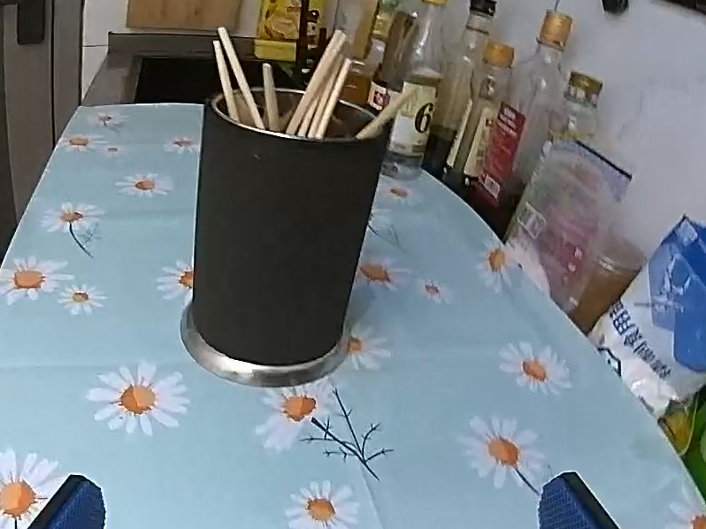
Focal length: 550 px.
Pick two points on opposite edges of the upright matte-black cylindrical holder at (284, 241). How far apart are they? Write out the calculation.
True span: about 9.8 cm
Edge pixels: (195, 233), (361, 250)
Apparent span = sqrt((361 - 195)^2 + (250 - 233)^2) = 167 px
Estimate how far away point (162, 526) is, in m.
0.254
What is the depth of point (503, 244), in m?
0.492
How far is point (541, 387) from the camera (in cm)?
39.0
